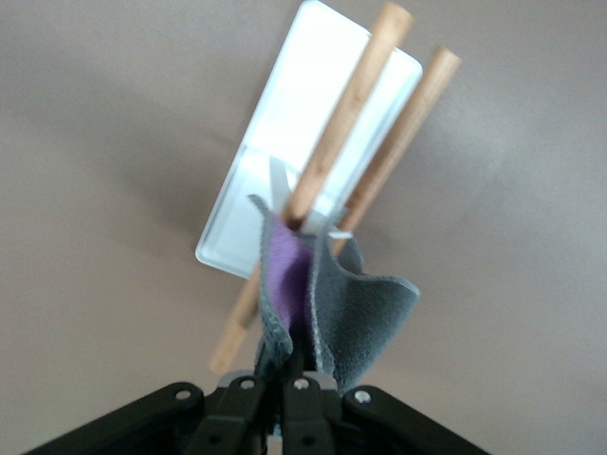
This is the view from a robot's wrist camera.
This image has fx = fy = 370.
Looking at this photo, what's the depth of the point at (x=507, y=137)? Measure in centimeters.

Roughly 33.3cm

Farther one, the point at (x=53, y=181) or the point at (x=494, y=224)?

The point at (x=494, y=224)

Looking at this photo, what's the depth of the point at (x=109, y=191)? Measure in centimeters.

Roughly 32.3cm

How far is the point at (x=57, y=96) from the point at (x=393, y=217)? Measure in centimeters.

Roughly 30.3cm

The point at (x=57, y=96) and the point at (x=393, y=217): how much farther off is the second one? Measure in centimeters.

Roughly 7.6cm

What is the distance between the camera and the point at (x=481, y=136)? Measure in centimeters.

Roughly 33.0cm

